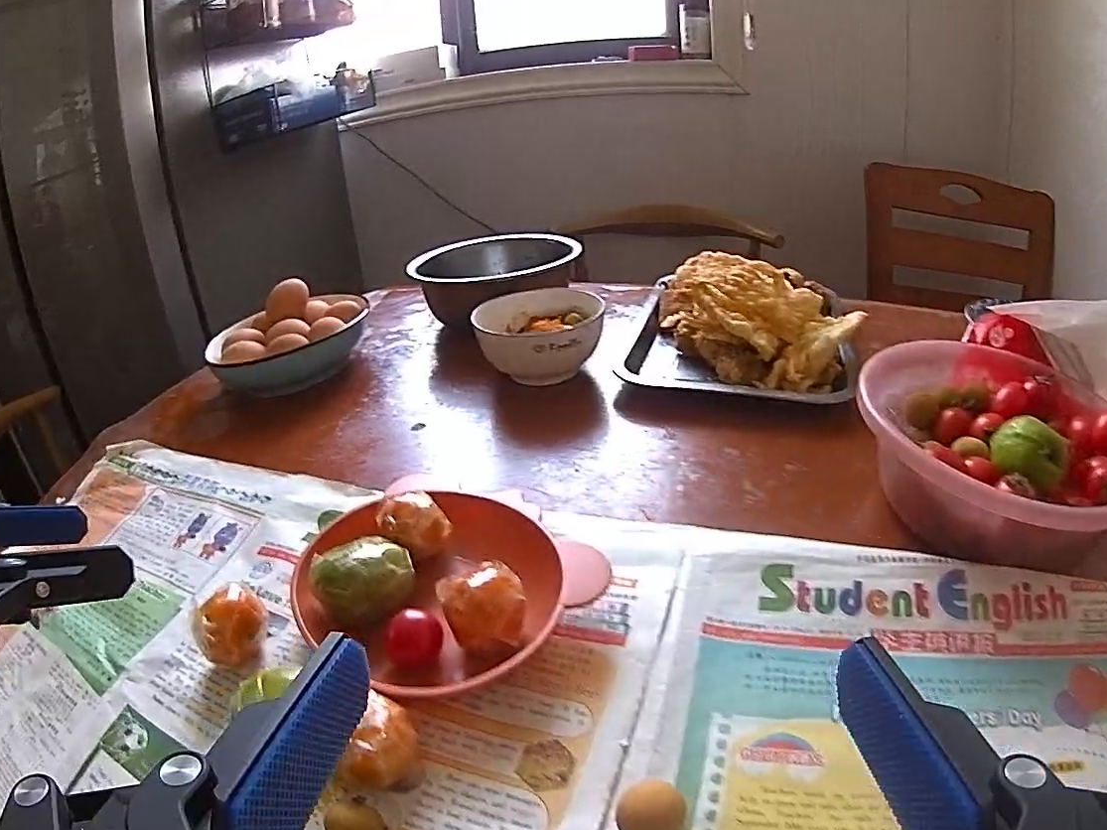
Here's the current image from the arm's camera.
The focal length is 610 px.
**Question:** Is the measured width of the white bowl at pixel (534, 358) above 50 millimeters?
A. Yes
B. No
**Answer:** A

**Question:** vertically in the picture, does the orange plate at pixel (489, 528) go down or up to reach the white bowl at pixel (534, 358)?
A. up
B. down
**Answer:** A

**Question:** In the picture, would the green fruit at pixel (362, 578) be moved right or left to get to the white bowl at pixel (534, 358)?
A. left
B. right
**Answer:** B

**Question:** Which direction on screen, down or up, brings the white bowl at pixel (534, 358) to the cherry tomato at pixel (412, 640)?
A. up
B. down
**Answer:** B

**Question:** depth relative to the camera, the white bowl at pixel (534, 358) vs the green fruit at pixel (362, 578): farther or closer?
A. closer
B. farther
**Answer:** B

**Question:** To get the cherry tomato at pixel (412, 640) over to the white bowl at pixel (534, 358), would it have to move closer to the camera or farther from the camera?
A. farther
B. closer
**Answer:** A

